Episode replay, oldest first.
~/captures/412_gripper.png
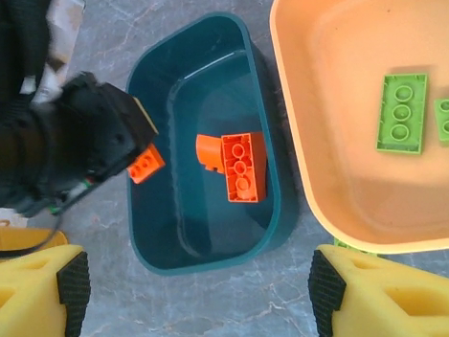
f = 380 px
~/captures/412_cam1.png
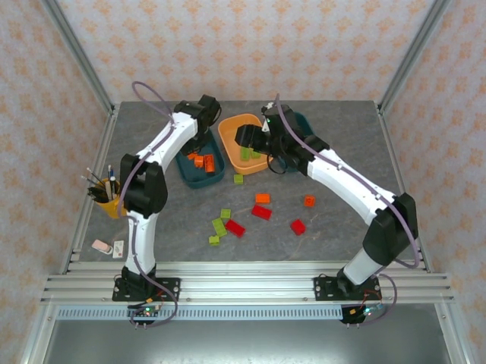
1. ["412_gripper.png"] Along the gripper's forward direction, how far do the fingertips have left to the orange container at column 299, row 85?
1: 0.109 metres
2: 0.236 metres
2
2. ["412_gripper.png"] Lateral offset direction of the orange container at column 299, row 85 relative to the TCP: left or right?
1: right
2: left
1
